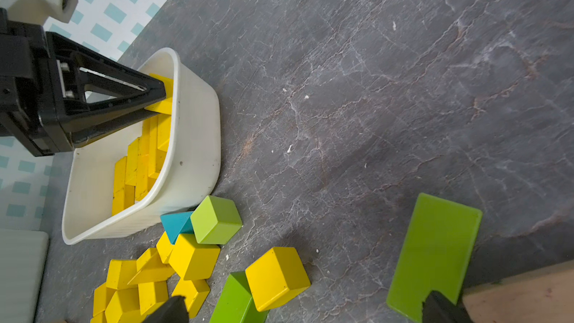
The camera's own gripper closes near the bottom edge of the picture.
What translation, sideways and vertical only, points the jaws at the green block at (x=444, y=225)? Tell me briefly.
Translate 0.069 metres to the right and 0.014 metres up.
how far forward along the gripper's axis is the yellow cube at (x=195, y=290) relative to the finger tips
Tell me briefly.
0.094 metres along the approach axis.
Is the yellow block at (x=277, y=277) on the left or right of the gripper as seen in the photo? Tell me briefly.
Left, no doubt.
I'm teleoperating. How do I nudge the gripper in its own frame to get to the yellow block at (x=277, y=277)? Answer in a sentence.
It's 0.018 metres to the left, 0.042 metres down and 0.056 metres forward.
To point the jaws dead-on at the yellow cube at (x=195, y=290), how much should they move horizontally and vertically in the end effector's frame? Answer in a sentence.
Move the gripper 0.099 metres to the left and 0.101 metres down.
